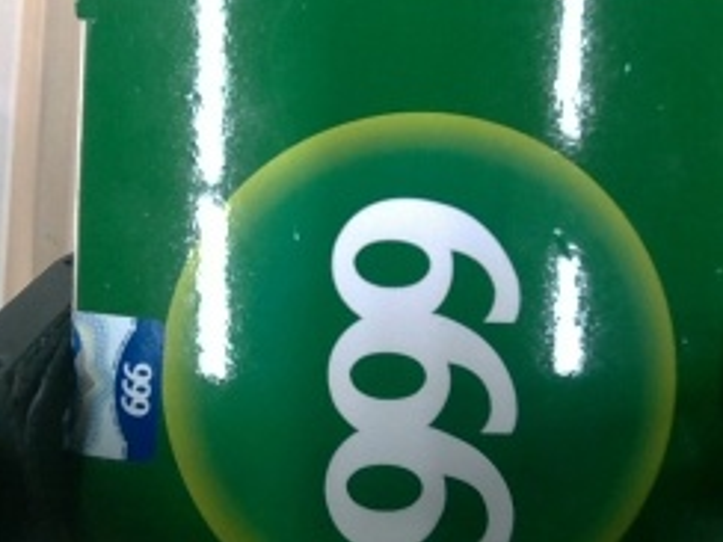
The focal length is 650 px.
Q1. Not the pixel distance, the real one: how far is the point at [445, 493] from the green carton located at [422, 312]?
A1. The direct distance between the point at [445, 493] and the green carton located at [422, 312] works out to 0.8 in.

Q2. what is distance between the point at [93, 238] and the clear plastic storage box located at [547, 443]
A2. The camera can't see the clear plastic storage box from here.

